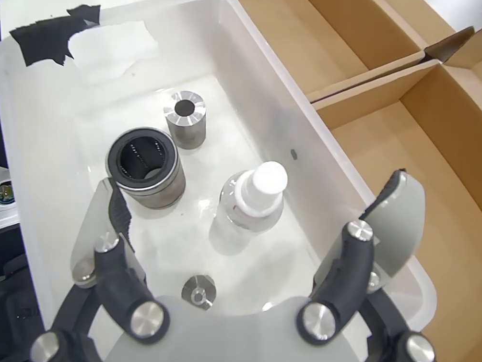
Using depth, how far is the small metal disc located at (x=197, y=294) from the smaller steel bushing located at (x=186, y=121), in cm? Roughly is fine. 14
Give the true size of the smaller steel bushing along its longest axis. Report lengths in cm. Roughly is fine. 6
Could you estimate how far the small metal disc is from the camera, in cm? Roughly is fine. 16
How much is the width of the smaller steel bushing, in cm? Roughly is fine. 3
